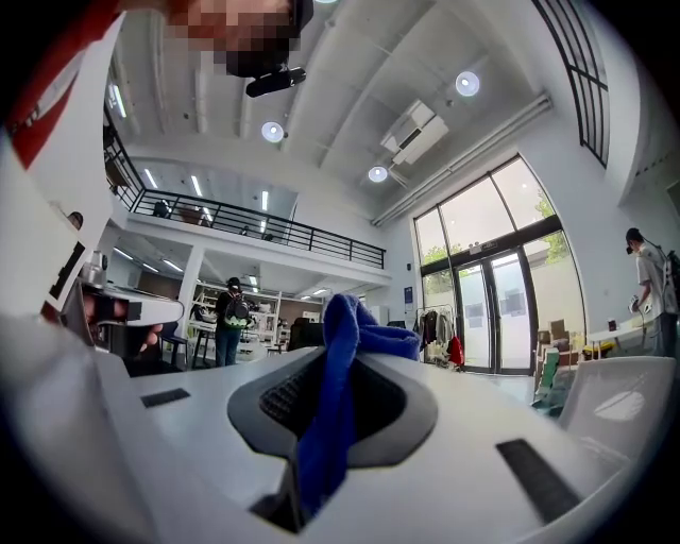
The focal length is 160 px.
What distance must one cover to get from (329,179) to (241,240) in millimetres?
3895

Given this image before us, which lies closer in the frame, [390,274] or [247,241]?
[247,241]

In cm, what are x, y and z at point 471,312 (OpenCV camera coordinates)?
(308.7, 99.9, 313.6)

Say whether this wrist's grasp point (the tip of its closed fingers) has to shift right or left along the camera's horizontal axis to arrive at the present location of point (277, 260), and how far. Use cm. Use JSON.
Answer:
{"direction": "left", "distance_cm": 160.7}

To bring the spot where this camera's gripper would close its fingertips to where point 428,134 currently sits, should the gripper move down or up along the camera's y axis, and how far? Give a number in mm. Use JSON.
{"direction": "up", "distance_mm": 3479}

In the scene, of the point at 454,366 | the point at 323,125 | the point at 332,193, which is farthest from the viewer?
the point at 332,193

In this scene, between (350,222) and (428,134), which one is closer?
(428,134)

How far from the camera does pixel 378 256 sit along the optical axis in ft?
18.925

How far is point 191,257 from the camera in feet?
9.977

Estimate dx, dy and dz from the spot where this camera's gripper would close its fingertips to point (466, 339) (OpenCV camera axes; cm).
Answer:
(299.9, 157.8, 296.5)

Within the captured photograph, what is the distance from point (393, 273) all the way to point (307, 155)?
5157 millimetres

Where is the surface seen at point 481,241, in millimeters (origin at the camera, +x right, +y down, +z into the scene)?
(3381, -698, 3101)

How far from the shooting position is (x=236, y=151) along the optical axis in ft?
13.795

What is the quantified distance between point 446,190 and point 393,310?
3976 mm

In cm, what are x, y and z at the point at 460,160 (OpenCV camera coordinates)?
(307.9, -282.8, 308.5)

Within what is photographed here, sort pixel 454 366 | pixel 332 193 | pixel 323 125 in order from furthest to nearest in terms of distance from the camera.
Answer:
1. pixel 332 193
2. pixel 323 125
3. pixel 454 366

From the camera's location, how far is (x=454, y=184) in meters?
3.590

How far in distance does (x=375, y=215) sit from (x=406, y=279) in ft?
9.770

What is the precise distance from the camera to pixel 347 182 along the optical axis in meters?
5.749

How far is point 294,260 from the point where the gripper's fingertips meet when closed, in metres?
4.234

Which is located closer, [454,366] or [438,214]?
[454,366]

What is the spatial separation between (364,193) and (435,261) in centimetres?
385.1

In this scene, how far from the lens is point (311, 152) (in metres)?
4.833

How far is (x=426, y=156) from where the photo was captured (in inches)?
158.85

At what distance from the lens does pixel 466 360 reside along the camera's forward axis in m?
2.917

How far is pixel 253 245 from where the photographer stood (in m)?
3.735

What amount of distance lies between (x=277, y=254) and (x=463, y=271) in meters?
4.772
